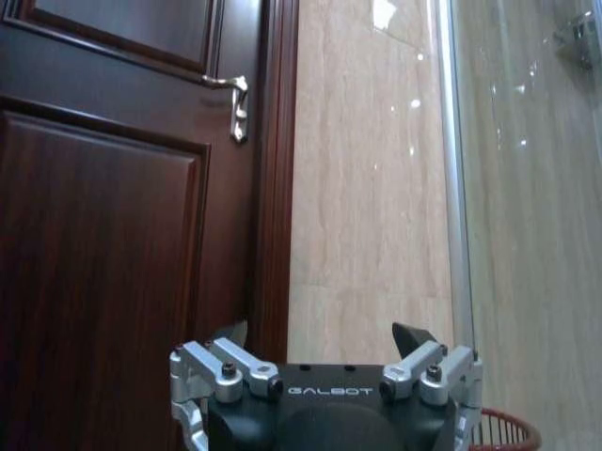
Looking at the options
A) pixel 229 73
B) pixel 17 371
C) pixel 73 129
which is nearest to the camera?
pixel 17 371

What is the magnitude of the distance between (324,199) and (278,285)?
20.8 cm

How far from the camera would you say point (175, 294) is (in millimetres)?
729

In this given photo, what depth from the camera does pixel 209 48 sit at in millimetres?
843

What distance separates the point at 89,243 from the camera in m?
0.686

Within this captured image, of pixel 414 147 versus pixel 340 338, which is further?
pixel 414 147

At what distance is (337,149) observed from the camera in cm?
82.4

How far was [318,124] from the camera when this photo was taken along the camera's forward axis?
814 mm

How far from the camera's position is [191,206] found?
2.494 ft

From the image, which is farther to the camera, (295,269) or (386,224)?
(386,224)

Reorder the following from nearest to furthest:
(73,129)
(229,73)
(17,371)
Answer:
(17,371) → (73,129) → (229,73)

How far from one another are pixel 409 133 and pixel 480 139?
10.74 inches

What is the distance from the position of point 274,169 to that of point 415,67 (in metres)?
0.566

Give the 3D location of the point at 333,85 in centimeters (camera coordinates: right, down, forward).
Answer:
(7.8, -30.0, 85.2)

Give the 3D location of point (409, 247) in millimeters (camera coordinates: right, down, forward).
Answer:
(290, 38, 856)

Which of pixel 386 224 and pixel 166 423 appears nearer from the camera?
pixel 166 423

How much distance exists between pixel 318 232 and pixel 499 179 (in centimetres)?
68.1

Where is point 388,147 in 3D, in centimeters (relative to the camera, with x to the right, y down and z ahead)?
(23.8, -17.8, 88.7)

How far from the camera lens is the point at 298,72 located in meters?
0.818

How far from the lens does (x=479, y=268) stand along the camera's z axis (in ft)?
3.011

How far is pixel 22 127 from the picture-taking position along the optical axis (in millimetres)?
652

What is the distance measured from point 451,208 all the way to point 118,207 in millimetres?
887

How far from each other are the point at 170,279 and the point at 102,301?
144 mm
